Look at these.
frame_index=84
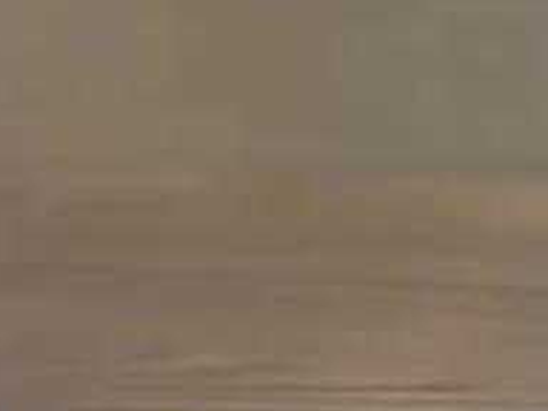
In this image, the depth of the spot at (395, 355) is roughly 49.6 centimetres.
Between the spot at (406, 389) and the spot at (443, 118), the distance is 28.6 centimetres.
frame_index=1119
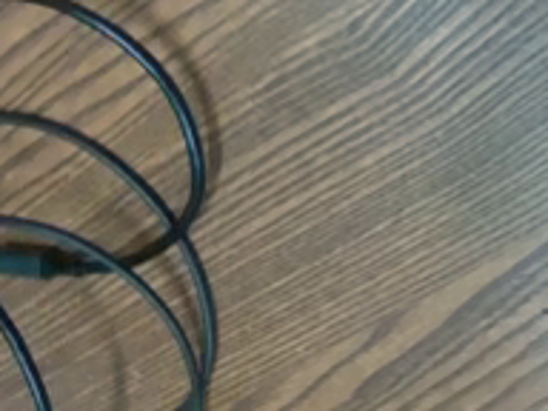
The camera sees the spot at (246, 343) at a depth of 35.8 centimetres.
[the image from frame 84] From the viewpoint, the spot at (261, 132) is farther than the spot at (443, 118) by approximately 10.7 centimetres.
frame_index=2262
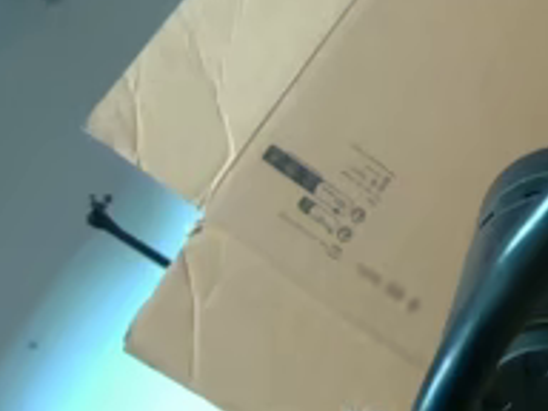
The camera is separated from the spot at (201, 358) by 97.8 centimetres.
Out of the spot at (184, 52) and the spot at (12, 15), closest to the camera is the spot at (184, 52).
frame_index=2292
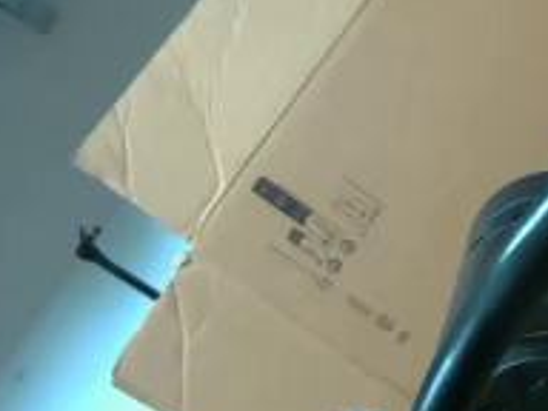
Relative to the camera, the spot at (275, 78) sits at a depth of 101.4 centimetres.
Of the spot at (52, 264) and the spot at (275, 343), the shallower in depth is the spot at (275, 343).
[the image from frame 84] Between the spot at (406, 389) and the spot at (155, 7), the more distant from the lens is the spot at (155, 7).
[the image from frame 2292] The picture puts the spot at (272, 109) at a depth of 100.9 centimetres.
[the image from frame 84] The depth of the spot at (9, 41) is 92.9 centimetres.
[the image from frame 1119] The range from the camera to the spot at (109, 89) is 32.9 centimetres.
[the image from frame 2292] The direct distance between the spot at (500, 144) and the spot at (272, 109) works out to 25.0 centimetres.
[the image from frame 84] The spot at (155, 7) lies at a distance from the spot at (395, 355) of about 43.3 centimetres.
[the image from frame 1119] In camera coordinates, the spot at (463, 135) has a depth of 28.8 centimetres.
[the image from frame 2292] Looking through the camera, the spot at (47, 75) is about 469.4 centimetres away.
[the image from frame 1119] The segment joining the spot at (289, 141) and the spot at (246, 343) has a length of 8.8 centimetres.
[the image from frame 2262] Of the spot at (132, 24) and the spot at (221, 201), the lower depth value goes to the spot at (221, 201).
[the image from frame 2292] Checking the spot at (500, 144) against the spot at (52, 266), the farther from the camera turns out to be the spot at (52, 266).
